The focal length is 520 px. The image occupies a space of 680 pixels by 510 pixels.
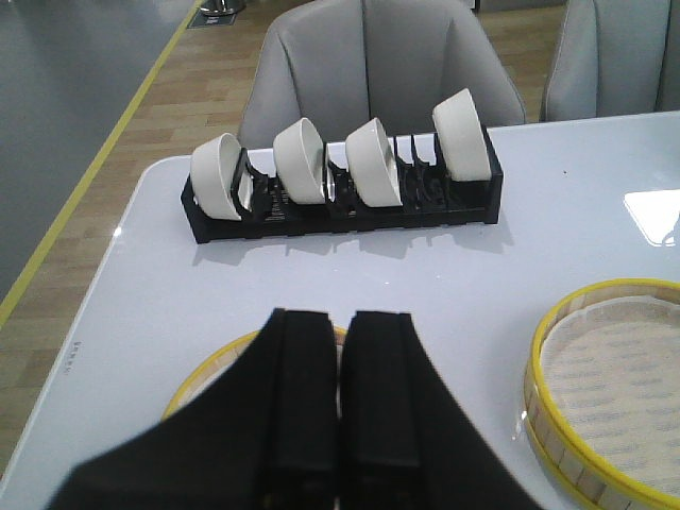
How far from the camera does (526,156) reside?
782mm

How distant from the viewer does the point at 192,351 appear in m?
0.574

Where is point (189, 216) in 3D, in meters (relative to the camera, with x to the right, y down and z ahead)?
(-0.197, -0.020, 0.679)

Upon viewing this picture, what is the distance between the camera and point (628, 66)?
93.8cm

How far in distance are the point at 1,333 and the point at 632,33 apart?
1.956 metres

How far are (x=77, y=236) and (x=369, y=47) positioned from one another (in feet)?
5.307

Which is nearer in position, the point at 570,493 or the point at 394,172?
the point at 570,493

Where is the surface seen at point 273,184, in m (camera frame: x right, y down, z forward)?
(-0.098, -0.068, 0.756)

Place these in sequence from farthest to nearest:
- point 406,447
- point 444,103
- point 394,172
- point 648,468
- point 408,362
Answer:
point 394,172 → point 444,103 → point 648,468 → point 408,362 → point 406,447

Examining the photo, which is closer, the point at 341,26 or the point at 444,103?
the point at 444,103

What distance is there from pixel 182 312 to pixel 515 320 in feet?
1.247

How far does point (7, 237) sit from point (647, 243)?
7.068 ft

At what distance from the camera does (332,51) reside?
93.5 centimetres

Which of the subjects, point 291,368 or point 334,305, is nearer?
point 291,368

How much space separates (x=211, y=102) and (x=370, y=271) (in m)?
2.455

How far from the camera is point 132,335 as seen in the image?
23.58 inches

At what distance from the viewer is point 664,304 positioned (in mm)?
507

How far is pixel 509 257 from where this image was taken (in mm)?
636

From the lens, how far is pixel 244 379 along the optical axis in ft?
0.282

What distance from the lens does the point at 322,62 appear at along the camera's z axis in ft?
3.069

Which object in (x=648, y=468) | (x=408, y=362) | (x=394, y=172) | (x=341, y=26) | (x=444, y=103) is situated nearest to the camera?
(x=408, y=362)

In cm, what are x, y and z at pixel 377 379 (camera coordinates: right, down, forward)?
(0.6, 2.6, 9.1)

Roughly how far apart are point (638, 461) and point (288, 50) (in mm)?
778
